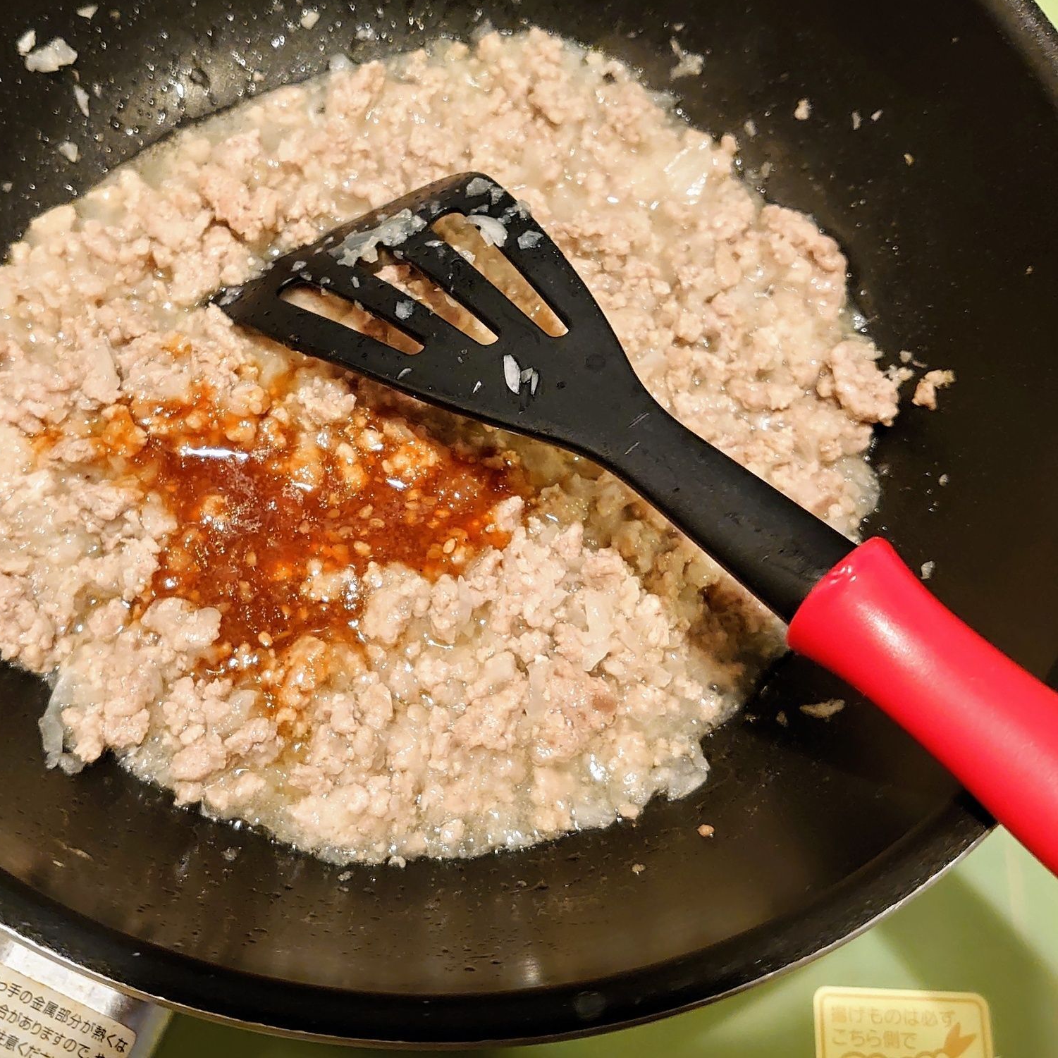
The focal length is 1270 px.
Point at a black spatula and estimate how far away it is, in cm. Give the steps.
Position in the image: (533, 373)
Opposite edges: (325, 237), (834, 562)
Apparent size = √((834 - 325)² + (562 - 237)²) = 604 px
Real size ≈ 11.6 cm
Distance = focal length × real size / apparent size = 1270 × 11.6 / 604 = 24.4 cm
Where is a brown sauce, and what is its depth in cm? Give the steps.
Position in the image: (300, 522)
Opposite edges: (177, 526), (526, 490)
Apparent size = √((526 - 177)² + (526 - 490)²) = 351 px
Real size ≈ 7.3 cm
Distance = focal length × real size / apparent size = 1270 × 7.3 / 351 = 26.4 cm
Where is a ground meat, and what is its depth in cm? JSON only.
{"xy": [440, 635], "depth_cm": 26.0}
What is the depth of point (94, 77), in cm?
28.8
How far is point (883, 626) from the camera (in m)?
0.201
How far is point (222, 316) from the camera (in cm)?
27.4
